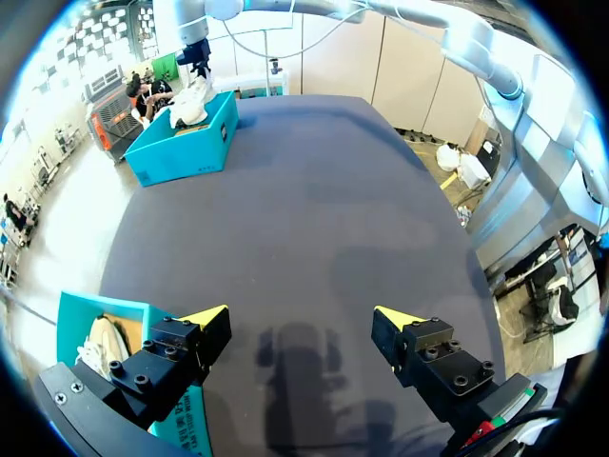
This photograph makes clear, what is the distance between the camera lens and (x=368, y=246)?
389 mm

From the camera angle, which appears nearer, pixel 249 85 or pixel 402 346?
pixel 402 346

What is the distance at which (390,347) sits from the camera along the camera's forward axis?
3.13 inches

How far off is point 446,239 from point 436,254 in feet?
0.217

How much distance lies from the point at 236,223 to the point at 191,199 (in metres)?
0.163

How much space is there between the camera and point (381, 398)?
226 mm

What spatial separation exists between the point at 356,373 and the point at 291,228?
30.1 cm

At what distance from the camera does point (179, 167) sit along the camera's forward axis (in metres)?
0.470

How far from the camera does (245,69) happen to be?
5.627 ft

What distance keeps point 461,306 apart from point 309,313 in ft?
1.061

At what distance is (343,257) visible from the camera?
0.374 m

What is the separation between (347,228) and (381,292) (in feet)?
0.485

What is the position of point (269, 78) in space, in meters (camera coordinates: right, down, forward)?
(-0.300, -1.393, 1.406)

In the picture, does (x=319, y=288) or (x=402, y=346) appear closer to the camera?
(x=402, y=346)

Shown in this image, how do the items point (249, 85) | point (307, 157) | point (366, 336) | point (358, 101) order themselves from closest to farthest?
point (366, 336) → point (307, 157) → point (358, 101) → point (249, 85)

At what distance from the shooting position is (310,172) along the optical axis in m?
0.511

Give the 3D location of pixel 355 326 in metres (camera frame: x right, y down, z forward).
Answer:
(0.087, 0.155, 0.302)

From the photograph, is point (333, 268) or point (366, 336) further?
point (333, 268)

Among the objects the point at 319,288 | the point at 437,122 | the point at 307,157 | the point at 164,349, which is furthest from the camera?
the point at 437,122

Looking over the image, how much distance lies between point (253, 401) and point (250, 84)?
213.7cm

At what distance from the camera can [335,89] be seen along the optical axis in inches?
71.57

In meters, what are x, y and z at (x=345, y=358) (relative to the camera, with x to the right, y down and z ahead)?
(0.068, 0.200, 0.271)

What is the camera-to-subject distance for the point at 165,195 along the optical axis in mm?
468
